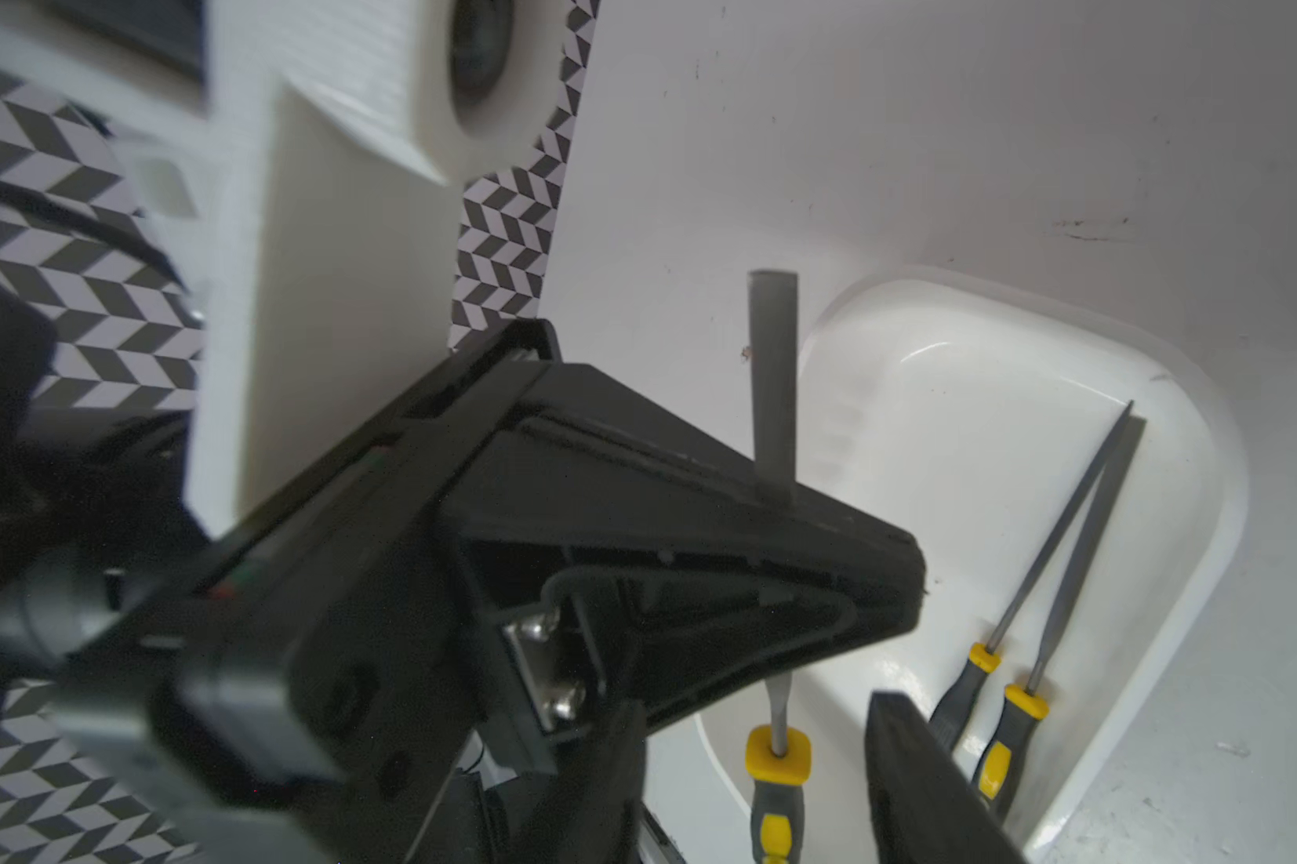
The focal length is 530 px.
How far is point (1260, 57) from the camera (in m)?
0.199
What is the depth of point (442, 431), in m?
0.082
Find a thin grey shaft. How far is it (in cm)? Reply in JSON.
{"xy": [1115, 473], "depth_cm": 21.3}
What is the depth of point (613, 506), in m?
0.080
